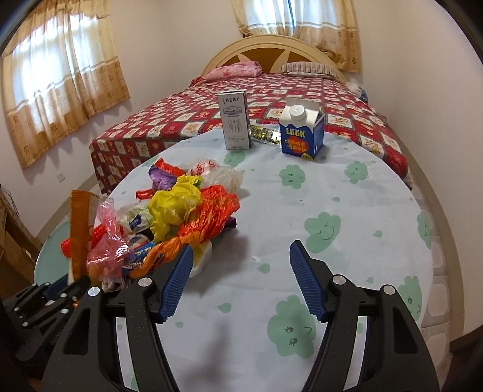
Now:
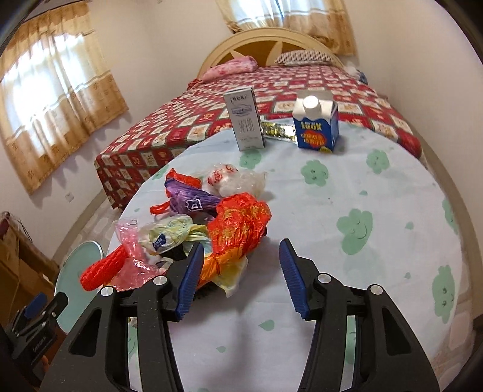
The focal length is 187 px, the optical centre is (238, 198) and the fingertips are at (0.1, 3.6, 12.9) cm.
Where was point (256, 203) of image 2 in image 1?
[225, 195]
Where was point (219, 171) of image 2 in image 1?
[202, 165]
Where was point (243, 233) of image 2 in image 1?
[207, 220]
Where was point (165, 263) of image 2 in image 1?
[140, 239]
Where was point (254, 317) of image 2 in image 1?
[214, 300]
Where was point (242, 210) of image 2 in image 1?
[212, 200]
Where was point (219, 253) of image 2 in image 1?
[182, 234]
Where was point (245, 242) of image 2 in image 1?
[208, 228]
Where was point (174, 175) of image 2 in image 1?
[162, 164]
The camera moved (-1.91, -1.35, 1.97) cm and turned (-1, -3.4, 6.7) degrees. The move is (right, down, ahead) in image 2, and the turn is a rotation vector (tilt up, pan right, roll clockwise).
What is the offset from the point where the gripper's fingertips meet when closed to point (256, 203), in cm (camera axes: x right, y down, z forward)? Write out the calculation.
Same point in image 1: (225, 195)
Lens distortion: small
With the camera's turn undone = (225, 195) rotated by (1, 3.4, -6.7) degrees = (236, 193)
Shift in x = 236 - 256 = -20 px
Pixels from centre = 236 - 238 = -2 px
Depth = (focal length * move right - pixels from centre * move ahead) / shift = (187 * (-1.91) - (-2) * 1.97) / (-20) = (-357.17 - (-3.94)) / (-20) = -353.23 / (-20) = 17.7 cm
Right of the camera = (x - centre x) * depth / focal length = (256 - 238) * 17.7 / 187 = 1.7 cm
Down from the camera = (y - centre y) * depth / focal length = (203 - 198) * 17.7 / 187 = 0.5 cm
From the fingertips = (right, down, depth) - fingertips = (1.7, 0.5, 17.7) - (0.1, 3.6, 12.9) = (1.6, -3.1, 4.8) cm
Would closing now pinch that exact spot? no
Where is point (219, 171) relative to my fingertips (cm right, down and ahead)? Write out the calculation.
Same point in image 1: (202, 165)
Lens distortion: small
With the camera's turn undone = (202, 165) rotated by (1, 3.4, -6.7) degrees = (210, 166)
Shift in x = 210 - 219 = -9 px, too small to triangulate
Depth ≈ 27.9 cm
Right of the camera = (x - centre x) * depth / focal length = (219 - 238) * 27.9 / 187 = -2.8 cm
Down from the camera = (y - centre y) * depth / focal length = (171 - 198) * 27.9 / 187 = -4.0 cm
From the fingertips = (right, down, depth) - fingertips = (-2.8, -4.0, 27.9) - (0.1, 3.6, 12.9) = (-2.9, -7.6, 15.0) cm
Would closing now pinch that exact spot? no
